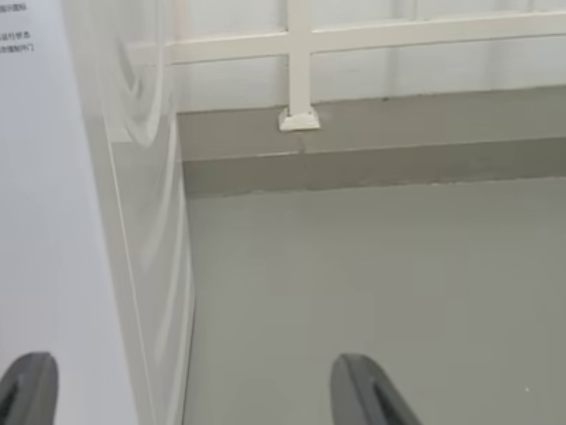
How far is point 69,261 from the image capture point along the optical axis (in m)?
0.443

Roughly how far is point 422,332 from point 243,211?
46.0cm

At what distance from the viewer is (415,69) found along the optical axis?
155.8cm

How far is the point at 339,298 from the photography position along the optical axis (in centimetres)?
102.4

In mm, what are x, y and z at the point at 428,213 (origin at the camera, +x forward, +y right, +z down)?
(1258, 239, 7)

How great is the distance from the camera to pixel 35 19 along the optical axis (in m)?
0.378

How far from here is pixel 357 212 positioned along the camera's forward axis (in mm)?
1268

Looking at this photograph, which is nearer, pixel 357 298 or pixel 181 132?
pixel 357 298

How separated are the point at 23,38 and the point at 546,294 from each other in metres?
0.843

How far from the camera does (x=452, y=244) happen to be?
45.46 inches

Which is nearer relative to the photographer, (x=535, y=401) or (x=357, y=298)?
(x=535, y=401)

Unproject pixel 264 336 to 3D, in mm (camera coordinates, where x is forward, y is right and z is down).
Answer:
(939, -28, 169)

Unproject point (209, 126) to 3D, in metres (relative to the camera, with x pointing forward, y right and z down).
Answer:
(1.466, -0.159, -0.175)

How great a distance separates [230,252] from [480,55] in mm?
723

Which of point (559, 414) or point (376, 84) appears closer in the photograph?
point (559, 414)

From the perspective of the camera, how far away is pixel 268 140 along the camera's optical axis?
1381mm

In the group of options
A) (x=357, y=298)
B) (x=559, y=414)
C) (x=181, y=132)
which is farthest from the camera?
(x=181, y=132)

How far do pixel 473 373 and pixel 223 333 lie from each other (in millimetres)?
322

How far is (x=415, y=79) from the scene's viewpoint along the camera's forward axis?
5.135 ft

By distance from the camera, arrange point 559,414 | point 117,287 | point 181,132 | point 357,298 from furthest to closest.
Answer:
1. point 181,132
2. point 357,298
3. point 559,414
4. point 117,287

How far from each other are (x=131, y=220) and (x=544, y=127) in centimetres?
104.9

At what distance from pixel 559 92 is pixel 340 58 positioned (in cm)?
43.9

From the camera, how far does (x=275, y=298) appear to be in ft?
3.365
